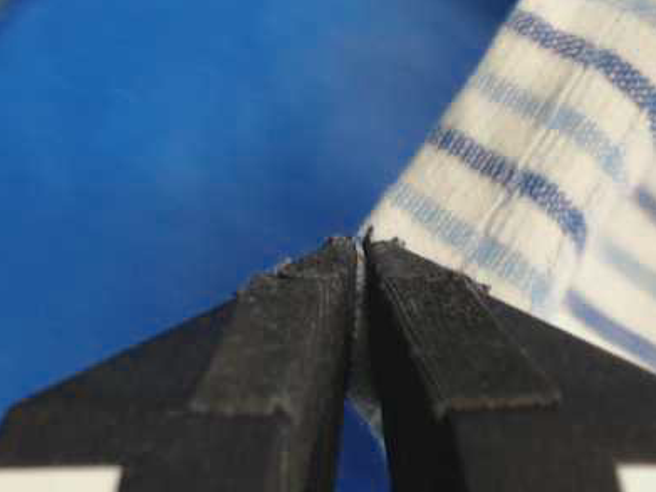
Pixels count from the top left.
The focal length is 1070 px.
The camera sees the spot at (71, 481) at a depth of 7.5 centimeters.
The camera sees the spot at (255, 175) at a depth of 22.4 centimeters.
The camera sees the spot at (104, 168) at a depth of 22.4 centimeters.
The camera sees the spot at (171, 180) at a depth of 22.3 centimeters.
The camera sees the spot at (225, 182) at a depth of 22.3 centimeters.
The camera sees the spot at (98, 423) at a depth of 8.2 centimeters.
